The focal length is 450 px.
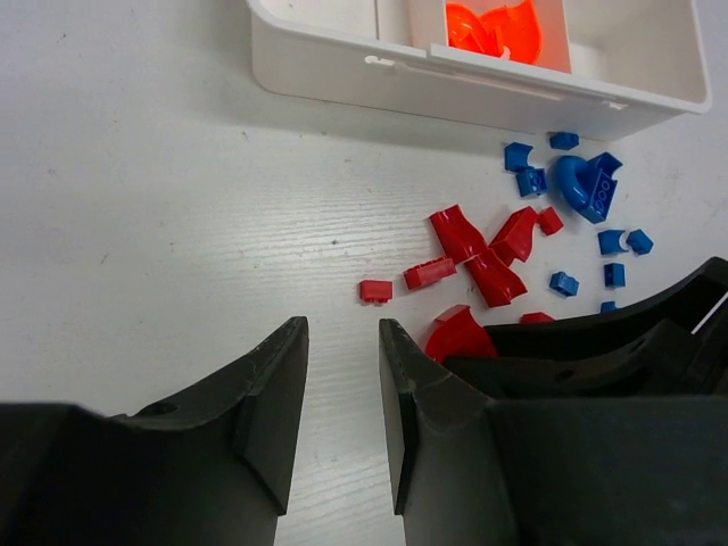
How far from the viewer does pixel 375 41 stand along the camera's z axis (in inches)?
7.85

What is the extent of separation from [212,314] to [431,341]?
0.372 feet

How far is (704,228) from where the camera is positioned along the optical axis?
0.350m

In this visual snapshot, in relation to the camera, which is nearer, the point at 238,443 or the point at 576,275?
the point at 238,443

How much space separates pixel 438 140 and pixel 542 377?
0.161 meters

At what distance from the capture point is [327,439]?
0.222m

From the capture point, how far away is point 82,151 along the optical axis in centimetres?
20.5

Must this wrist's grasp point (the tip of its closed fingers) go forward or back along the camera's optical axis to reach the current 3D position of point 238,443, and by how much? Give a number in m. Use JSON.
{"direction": "back", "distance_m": 0.079}

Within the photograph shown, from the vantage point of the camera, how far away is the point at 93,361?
19.3cm

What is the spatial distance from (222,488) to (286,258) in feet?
0.567

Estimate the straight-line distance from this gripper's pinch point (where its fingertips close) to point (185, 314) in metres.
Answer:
0.099

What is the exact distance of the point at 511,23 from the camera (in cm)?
27.3

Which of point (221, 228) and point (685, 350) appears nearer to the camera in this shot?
point (685, 350)

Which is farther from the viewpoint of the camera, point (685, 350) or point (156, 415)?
point (685, 350)

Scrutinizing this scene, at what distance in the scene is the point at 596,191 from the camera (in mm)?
290

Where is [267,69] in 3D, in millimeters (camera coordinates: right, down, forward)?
(-49, -104, 220)

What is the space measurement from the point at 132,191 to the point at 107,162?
0.058 ft

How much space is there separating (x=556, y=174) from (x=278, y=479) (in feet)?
0.869

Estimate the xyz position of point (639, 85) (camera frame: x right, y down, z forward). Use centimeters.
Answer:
(19.4, -13.7, 31.2)

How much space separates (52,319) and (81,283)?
0.060ft

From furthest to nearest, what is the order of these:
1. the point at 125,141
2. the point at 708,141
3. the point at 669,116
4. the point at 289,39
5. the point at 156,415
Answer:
the point at 708,141 > the point at 669,116 > the point at 125,141 > the point at 289,39 > the point at 156,415

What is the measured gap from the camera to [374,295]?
236mm

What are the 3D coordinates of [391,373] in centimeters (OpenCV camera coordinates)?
(0.6, 2.4, 11.3)

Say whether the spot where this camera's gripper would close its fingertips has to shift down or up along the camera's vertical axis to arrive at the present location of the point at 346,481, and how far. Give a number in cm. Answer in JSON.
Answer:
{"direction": "down", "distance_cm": 8.5}

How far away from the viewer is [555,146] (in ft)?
0.998

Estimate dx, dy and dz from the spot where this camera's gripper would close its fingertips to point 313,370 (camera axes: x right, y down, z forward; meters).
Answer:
(-0.021, 0.030, 0.076)

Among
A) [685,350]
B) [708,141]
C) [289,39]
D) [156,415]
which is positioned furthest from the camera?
[708,141]
